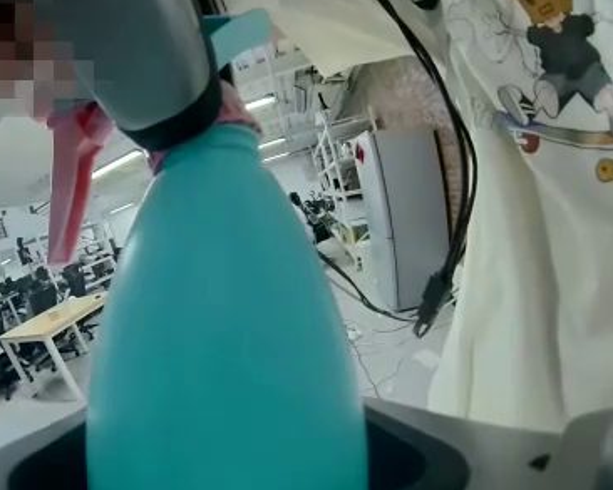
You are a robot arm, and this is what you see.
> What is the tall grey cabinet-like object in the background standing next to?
It is standing next to a white shelving rack.
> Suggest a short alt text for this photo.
Teal spray bottle seen up close in a workspace
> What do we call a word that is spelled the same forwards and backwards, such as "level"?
A word that reads the same in both directions is called a palindrome.
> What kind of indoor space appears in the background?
An office or lab workspace
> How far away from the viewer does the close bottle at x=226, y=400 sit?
I'd say 0.05 meters.
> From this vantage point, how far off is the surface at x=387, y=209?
Close to 2.19 meters.
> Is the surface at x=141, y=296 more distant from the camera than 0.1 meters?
No.
